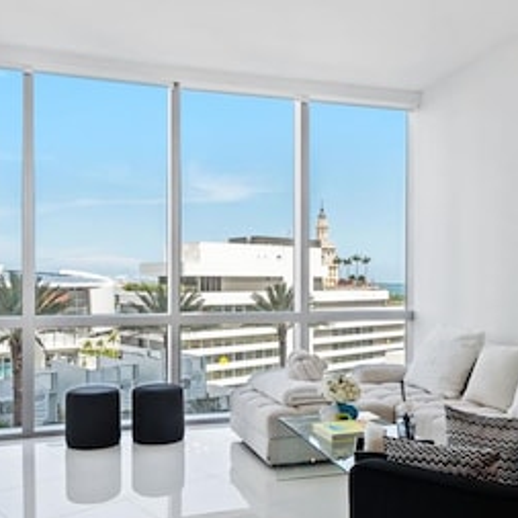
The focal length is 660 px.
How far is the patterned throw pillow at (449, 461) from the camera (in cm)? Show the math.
Edges: (384, 451), (498, 467)
Physical size ≈ 33.7 cm
Apparent size = √((498 - 384)² + (467 - 451)²) = 115 px
Distance = focal length × physical size / apparent size = 660 × 33.7 / 115 = 193.4 cm
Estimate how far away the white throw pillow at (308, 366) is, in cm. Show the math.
Edges: (285, 366), (327, 366)
Physical size ≈ 32.3 cm
Apparent size = 327 - 285 = 42 px
Distance = focal length × physical size / apparent size = 660 × 32.3 / 42 = 507.6 cm
